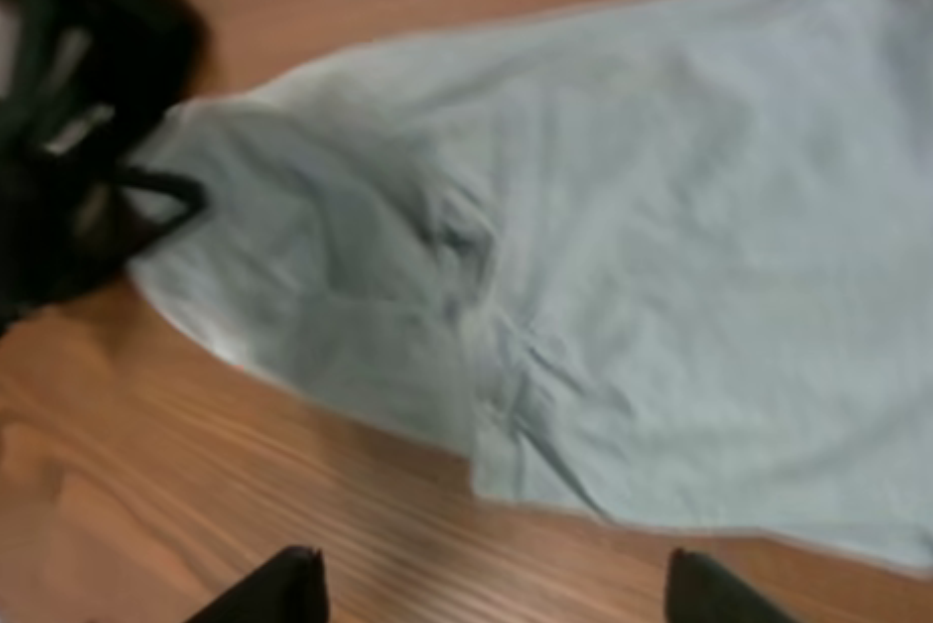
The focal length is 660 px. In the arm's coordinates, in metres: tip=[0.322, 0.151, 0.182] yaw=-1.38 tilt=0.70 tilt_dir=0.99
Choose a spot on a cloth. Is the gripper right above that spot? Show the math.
Cloth: pixel (655, 240)
Going straight down, the gripper lands at: (746, 442)
Error right in the image ~ -0.037 m
Error up in the image ~ 0.084 m
Image right, in the arm's axes = (cos(yaw), sin(yaw)) = (cos(-1.38), sin(-1.38)) = (0.190, -0.982)
Image up, in the arm's axes = (-sin(yaw), cos(yaw)) = (0.982, 0.190)
Move = error right * image right + error up * image up = -0.037 * (0.190, -0.982) + 0.084 * (0.982, 0.190) = (0.075, 0.052) m
Goal = tip + move = (0.322, 0.151) + (0.075, 0.052) = (0.397, 0.203) m
Distance to move = sqrt(0.075**2 + 0.052**2) = 0.091 m
Lined up (within 0.02 m)? 0.091 >= 0.02, so no
